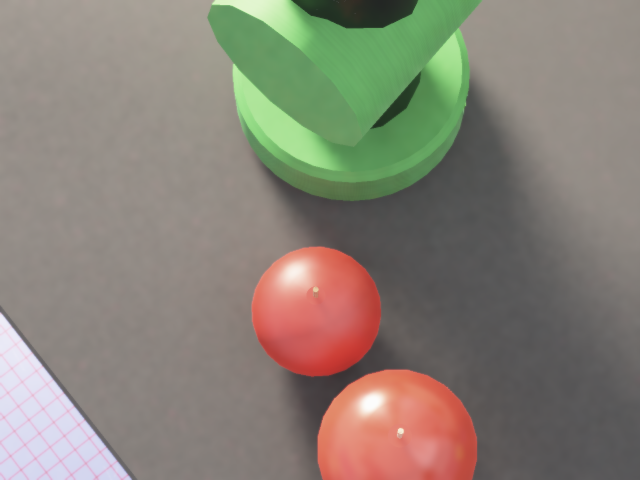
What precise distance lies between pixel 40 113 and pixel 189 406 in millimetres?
172

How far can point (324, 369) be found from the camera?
0.748 meters

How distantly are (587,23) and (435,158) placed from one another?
116 millimetres

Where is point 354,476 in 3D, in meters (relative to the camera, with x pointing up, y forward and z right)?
(-0.104, 0.709, 0.015)

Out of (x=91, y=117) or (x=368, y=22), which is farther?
(x=91, y=117)

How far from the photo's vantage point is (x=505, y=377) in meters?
0.781

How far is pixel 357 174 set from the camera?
2.551 feet

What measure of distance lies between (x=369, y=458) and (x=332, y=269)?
0.092 metres

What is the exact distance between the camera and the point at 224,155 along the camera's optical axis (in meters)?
0.817

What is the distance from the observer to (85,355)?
0.786m

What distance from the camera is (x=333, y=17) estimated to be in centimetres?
66.9

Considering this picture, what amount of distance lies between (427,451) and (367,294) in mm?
83

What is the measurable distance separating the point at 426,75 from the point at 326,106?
0.339ft

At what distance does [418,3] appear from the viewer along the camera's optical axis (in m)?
0.688

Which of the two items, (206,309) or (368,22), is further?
(206,309)

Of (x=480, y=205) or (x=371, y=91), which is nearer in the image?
(x=371, y=91)

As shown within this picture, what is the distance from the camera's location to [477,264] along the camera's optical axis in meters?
0.799

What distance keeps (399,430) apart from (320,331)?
6.6 cm

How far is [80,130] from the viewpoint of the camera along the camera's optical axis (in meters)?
0.822

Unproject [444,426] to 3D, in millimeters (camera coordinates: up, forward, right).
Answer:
(-82, 711, 55)

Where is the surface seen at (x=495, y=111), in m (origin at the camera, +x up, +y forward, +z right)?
(0.065, 0.823, 0.089)
